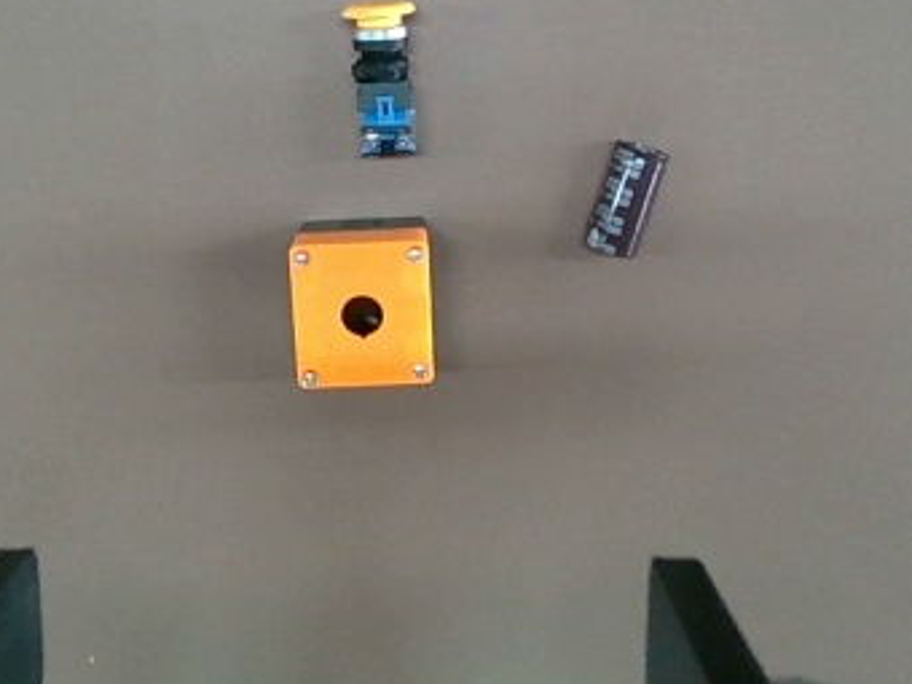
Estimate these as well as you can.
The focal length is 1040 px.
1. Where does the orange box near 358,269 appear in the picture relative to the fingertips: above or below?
Above.
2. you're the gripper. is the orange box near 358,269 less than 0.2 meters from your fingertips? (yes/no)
No.
